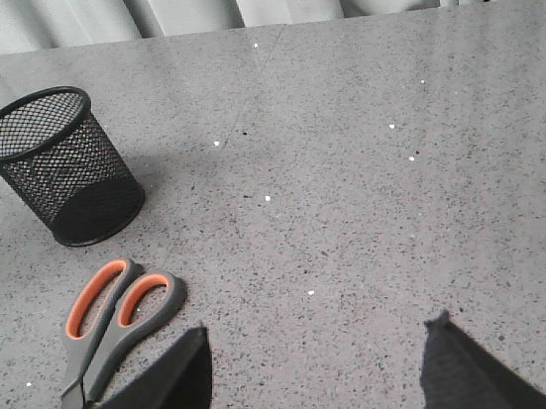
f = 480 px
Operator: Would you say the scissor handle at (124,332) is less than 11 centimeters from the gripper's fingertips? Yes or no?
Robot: No.
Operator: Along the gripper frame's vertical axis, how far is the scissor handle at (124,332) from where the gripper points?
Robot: Down: 10.4 centimeters.
